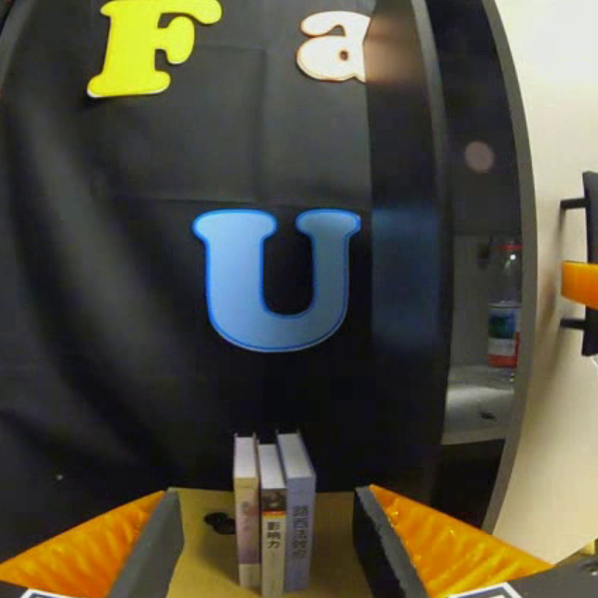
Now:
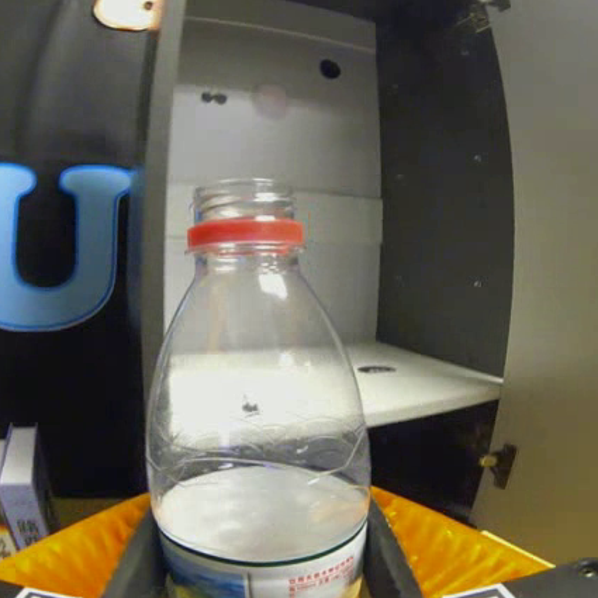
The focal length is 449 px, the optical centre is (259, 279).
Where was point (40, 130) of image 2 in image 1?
[274, 178]
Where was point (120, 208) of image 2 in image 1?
[351, 246]
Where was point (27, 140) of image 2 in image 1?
[265, 187]
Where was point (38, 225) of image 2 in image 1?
[280, 262]
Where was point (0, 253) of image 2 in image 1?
[249, 287]
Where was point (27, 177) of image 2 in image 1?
[269, 221]
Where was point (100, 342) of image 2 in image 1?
[336, 360]
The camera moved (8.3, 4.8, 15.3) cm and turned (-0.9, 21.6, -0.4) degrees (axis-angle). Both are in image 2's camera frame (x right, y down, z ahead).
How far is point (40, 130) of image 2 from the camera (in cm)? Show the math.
Same point in image 1: (274, 178)
Lens distortion: too large to triangulate
Depth ≈ 65.4 cm
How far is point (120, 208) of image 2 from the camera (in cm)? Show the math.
Same point in image 1: (351, 246)
Lens distortion: too large to triangulate
Depth ≈ 70.1 cm
